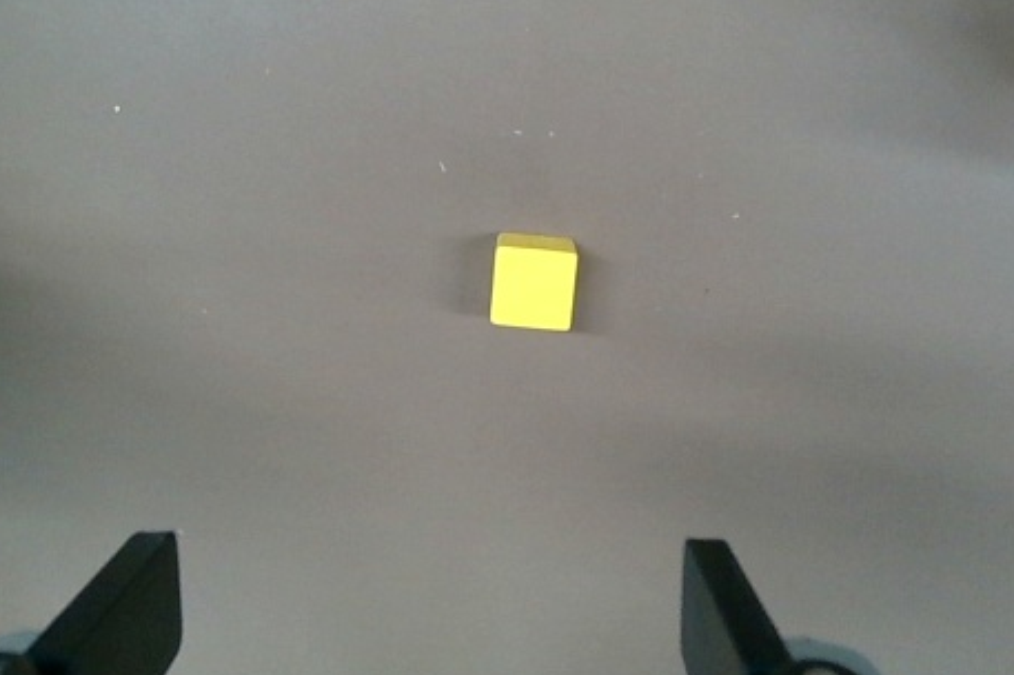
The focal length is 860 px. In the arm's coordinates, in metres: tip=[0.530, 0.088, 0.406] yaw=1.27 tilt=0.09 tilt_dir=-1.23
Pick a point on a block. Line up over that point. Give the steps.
Block: pixel (538, 267)
Going straight down, the gripper lands at: (515, 241)
Offset right in the image ≈ 0.014 m
Offset up in the image ≈ -0.015 m
Image right, in the arm's axes = (cos(yaw), sin(yaw)) = (cos(1.27), sin(1.27)) = (0.296, 0.955)
Image up, in the arm's axes = (-sin(yaw), cos(yaw)) = (-0.955, 0.296)
Move = offset right × image right + offset up × image up = 0.014 × (0.296, 0.955) + (-0.015) × (-0.955, 0.296) = (0.018, 0.009) m
Goal = tip + move = (0.530, 0.088) + (0.018, 0.009) = (0.548, 0.097) m
Length of the move = √(0.018² + 0.009²) = 0.02012 m
Lined up before moving (within 0.02 m)? 0.02012 ≥ 0.02, so no
